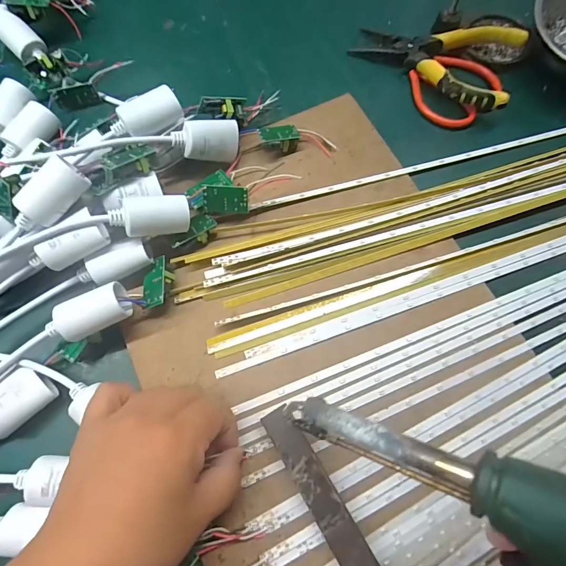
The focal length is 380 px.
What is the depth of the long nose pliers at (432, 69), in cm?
35.2
